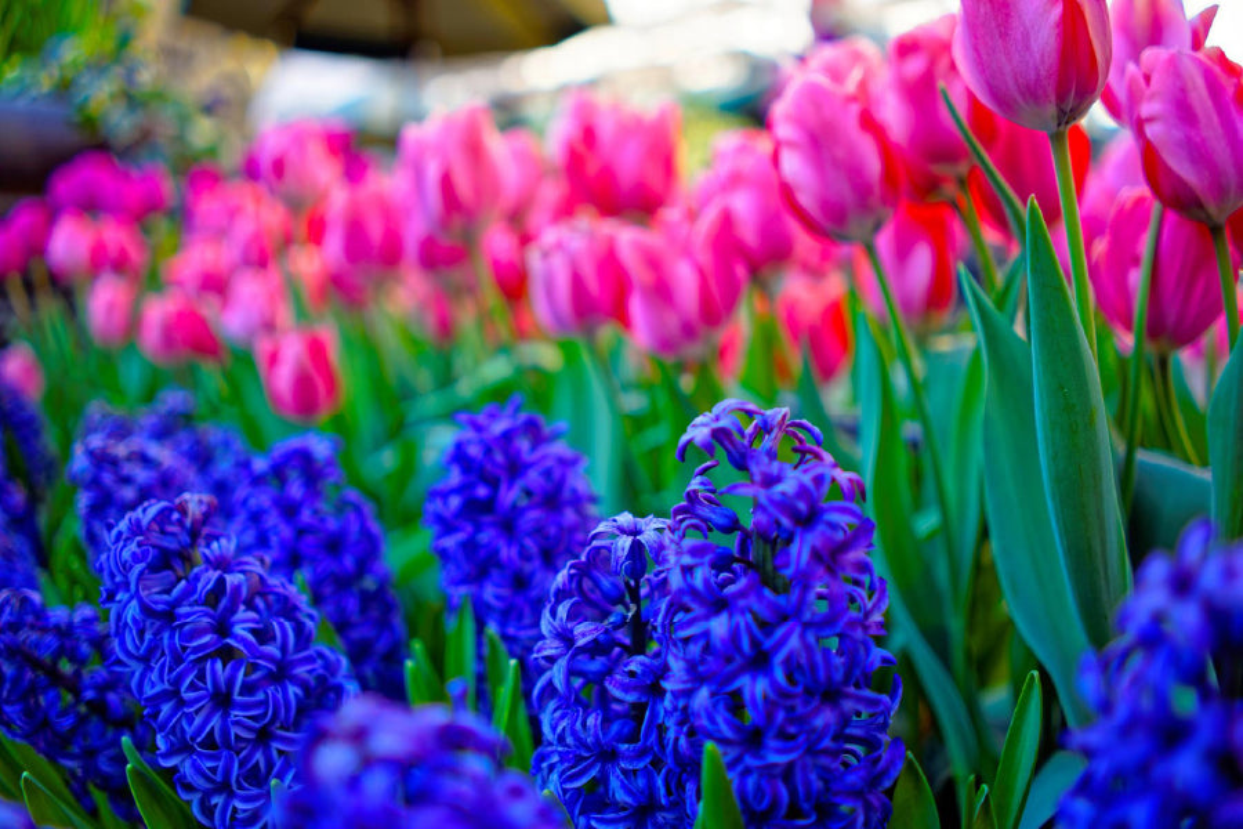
Measure longest side of the pink tulip at (834, 159). (in centimeters) Format: JSON
=> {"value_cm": 7}
Is the pink tulip at (834, 159) small enough across to fit a 10 cm opening? Format: JSON
=> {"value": true}
If I drew a straight line from the pink tulip at (834, 159) to the tulip stem at (1138, 354), how long would it be? (in centimeters) Format: JSON
=> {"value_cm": 14}
How far is the tulip stem at (1138, 354) from me, looking through this camera? (in centimeters) Format: JSON
=> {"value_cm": 48}
